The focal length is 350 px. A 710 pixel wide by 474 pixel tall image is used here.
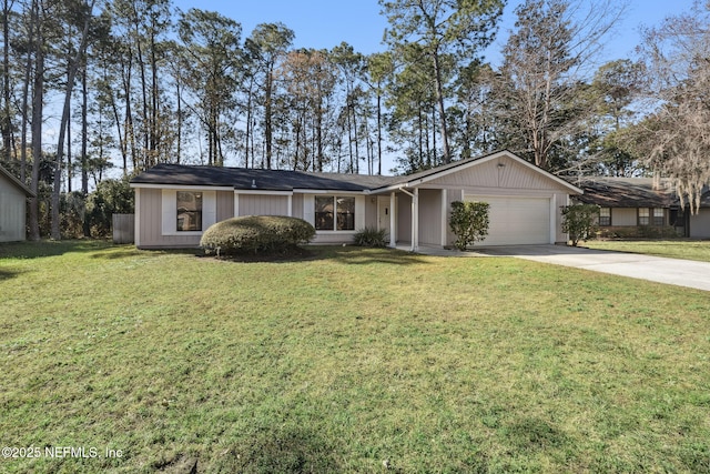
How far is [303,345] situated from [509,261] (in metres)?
7.11

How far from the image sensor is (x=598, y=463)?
203 cm

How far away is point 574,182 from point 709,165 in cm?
717

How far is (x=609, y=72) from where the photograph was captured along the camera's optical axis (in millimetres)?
19641

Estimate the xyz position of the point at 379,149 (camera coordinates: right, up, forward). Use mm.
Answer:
(2132, 7487, 30219)

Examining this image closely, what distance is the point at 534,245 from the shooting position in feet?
43.9

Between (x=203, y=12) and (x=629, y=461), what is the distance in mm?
29525

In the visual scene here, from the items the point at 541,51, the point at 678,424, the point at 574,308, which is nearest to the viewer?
the point at 678,424

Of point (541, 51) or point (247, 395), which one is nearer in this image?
point (247, 395)

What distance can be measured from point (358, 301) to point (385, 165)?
26.2m

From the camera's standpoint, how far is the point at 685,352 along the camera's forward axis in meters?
3.51

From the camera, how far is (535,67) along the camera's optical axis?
18562mm

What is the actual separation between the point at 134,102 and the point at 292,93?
35.2ft

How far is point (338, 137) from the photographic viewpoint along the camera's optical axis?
93.9 feet

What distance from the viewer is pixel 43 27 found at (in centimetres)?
1667

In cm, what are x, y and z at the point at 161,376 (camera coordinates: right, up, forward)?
(-164, -118, 299)

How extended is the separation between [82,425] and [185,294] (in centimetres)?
357

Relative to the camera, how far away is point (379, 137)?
2995 centimetres

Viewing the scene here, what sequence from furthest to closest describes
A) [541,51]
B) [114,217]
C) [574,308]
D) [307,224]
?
[541,51] → [114,217] → [307,224] → [574,308]

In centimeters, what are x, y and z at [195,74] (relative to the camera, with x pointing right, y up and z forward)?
(-1086, 1105, 2412)

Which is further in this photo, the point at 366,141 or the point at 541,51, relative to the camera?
the point at 366,141

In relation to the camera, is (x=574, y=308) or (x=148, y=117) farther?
(x=148, y=117)

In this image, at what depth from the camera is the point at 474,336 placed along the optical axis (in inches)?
155
